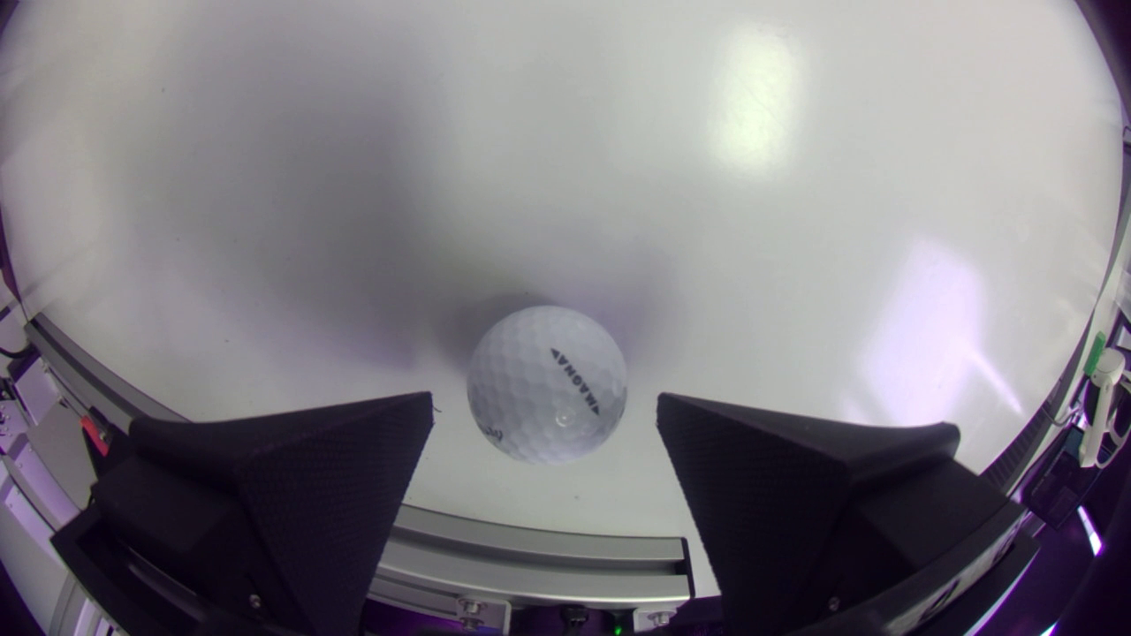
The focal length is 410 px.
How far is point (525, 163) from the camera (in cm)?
10.1
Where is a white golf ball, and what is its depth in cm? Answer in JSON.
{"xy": [546, 385], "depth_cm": 9.2}
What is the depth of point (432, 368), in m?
0.13
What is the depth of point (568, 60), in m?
0.09
